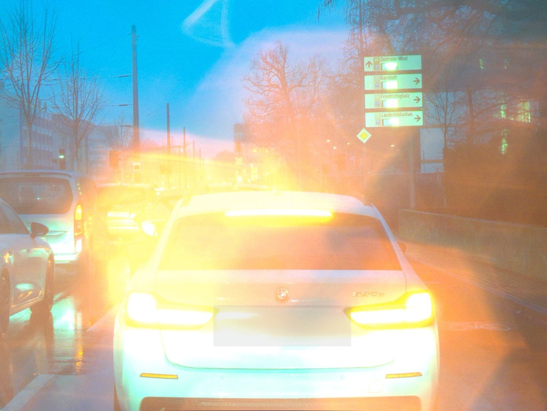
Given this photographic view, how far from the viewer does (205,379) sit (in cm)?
587

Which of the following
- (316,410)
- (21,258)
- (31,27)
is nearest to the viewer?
(316,410)

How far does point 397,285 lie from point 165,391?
128cm

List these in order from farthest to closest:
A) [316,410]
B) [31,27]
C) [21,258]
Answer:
1. [31,27]
2. [21,258]
3. [316,410]

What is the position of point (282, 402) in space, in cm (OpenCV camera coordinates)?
(5, 97, 584)

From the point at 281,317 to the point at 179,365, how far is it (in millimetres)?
562

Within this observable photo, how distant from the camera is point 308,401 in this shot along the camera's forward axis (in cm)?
582

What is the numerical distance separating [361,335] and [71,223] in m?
13.1

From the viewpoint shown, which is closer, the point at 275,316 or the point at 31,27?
the point at 275,316

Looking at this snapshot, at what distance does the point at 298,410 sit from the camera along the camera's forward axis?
229 inches

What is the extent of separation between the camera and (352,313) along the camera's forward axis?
589 cm

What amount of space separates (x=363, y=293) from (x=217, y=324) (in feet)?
2.47

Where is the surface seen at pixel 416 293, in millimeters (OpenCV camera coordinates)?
(726, 440, 5955)

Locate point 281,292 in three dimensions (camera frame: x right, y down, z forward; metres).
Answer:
(0.04, 0.43, 5.89)

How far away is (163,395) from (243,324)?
53 cm

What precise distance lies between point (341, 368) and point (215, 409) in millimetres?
660

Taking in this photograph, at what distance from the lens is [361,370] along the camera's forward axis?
5.91 m

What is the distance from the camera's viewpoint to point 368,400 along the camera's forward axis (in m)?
5.83

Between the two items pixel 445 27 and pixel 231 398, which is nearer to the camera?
pixel 231 398

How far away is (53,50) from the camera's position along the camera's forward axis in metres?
34.1

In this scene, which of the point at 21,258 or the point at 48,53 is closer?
the point at 21,258

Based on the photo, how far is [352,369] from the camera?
5.89 metres

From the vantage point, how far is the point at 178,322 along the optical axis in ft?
19.4
